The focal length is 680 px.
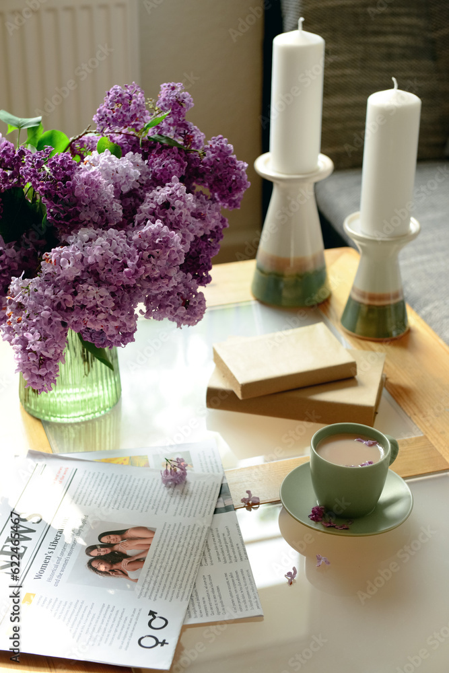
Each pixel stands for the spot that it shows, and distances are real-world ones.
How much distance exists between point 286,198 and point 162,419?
47 cm

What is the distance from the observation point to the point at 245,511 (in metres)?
0.82

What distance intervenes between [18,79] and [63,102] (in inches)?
5.6

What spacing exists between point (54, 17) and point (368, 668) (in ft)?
6.22

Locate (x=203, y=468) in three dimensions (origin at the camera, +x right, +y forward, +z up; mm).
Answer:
(-27, 883, -170)

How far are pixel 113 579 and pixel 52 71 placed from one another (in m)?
1.70

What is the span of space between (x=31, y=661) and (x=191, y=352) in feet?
1.92

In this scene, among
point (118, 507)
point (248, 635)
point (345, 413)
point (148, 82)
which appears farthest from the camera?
point (148, 82)

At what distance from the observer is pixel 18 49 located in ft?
6.43

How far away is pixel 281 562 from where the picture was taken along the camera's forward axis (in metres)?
0.75

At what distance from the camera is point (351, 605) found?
0.70m

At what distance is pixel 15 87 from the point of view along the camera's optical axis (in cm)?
201

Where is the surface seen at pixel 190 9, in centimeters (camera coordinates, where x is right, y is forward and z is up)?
(-11, 210, 101)

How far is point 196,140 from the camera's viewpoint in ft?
2.93

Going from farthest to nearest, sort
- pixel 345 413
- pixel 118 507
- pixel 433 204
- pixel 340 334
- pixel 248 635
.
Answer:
pixel 433 204
pixel 340 334
pixel 345 413
pixel 118 507
pixel 248 635

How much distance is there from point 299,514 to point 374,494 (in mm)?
89

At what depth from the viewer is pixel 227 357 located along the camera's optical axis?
3.35 feet

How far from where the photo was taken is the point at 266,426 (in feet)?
3.18

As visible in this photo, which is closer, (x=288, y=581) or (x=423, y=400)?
(x=288, y=581)

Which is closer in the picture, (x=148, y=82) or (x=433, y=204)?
(x=433, y=204)

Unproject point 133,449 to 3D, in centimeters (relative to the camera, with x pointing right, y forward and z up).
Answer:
(-12, 91, -15)

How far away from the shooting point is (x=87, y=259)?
71 centimetres

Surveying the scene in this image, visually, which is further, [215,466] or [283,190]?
[283,190]
